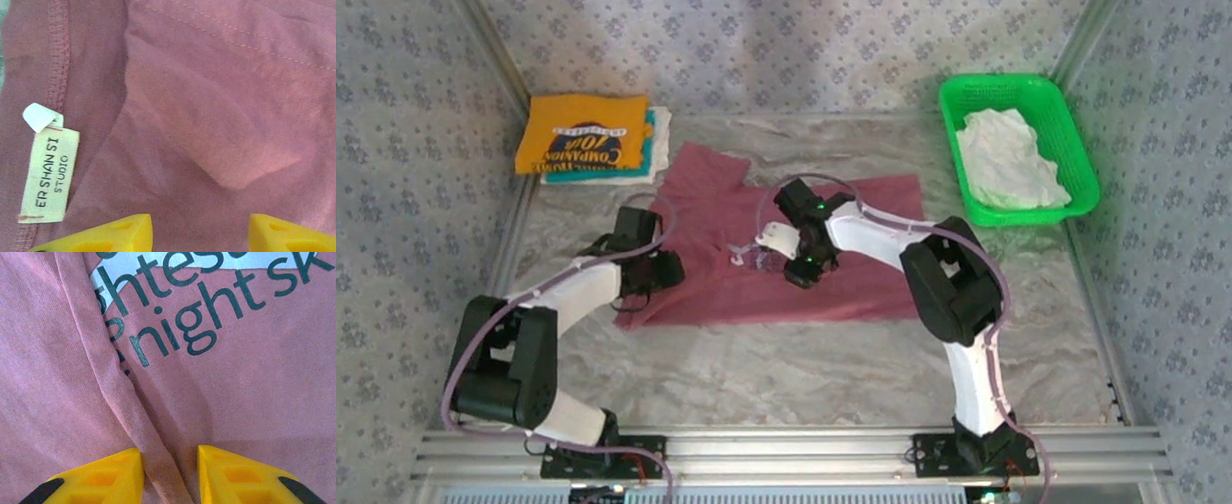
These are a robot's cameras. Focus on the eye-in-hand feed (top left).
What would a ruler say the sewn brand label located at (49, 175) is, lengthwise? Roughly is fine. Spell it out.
Four centimetres.

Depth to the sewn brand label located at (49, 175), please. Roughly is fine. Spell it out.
Ten centimetres.

